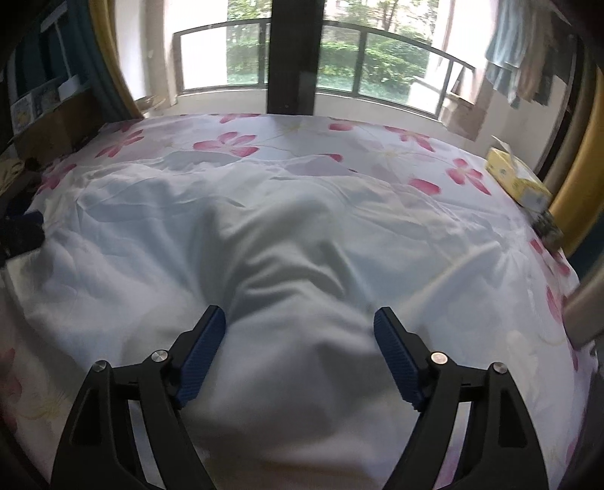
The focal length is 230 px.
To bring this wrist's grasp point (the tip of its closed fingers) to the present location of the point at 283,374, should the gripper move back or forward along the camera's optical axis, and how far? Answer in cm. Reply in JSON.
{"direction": "back", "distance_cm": 3.6}

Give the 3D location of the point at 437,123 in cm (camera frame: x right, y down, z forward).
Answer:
(111.5, -104.3, 144.5)

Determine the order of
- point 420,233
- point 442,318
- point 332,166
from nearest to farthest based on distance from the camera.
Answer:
point 442,318 < point 420,233 < point 332,166

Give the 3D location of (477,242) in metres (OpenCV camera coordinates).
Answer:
(0.179, -0.009, 0.186)

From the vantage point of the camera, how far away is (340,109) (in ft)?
4.989

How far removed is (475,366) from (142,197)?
10.88 inches

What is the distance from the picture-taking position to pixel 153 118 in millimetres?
369

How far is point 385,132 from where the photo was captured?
0.350m

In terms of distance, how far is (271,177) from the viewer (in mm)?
185

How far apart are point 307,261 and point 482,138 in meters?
2.200

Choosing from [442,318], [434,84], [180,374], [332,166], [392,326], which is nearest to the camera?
[180,374]

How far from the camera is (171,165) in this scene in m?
0.248

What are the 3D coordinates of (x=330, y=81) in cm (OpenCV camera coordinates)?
(23.5, -131.4, 144.7)

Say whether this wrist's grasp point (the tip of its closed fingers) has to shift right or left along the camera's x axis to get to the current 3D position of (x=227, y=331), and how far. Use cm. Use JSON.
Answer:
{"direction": "left", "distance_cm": 3.8}

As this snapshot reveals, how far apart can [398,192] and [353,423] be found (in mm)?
207

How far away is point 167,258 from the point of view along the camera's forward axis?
136mm

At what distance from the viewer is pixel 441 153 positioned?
1.058 ft

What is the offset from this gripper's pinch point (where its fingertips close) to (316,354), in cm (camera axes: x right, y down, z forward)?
(0.6, 1.0, -3.1)

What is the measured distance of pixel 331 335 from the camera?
0.104 m

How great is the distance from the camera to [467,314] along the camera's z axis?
0.135m

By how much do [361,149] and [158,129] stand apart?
367mm

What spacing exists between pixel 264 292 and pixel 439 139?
6.866 feet

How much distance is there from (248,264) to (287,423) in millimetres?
85

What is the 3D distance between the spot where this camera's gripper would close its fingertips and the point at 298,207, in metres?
0.068

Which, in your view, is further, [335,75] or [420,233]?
[335,75]

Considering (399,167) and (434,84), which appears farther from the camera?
(434,84)

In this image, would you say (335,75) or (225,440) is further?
(335,75)
